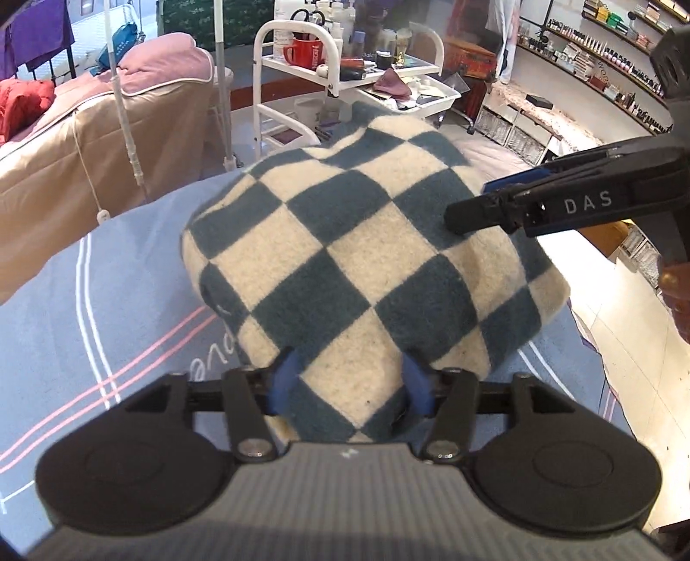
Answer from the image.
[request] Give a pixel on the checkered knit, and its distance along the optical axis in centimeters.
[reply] <362, 259>, 17.4cm
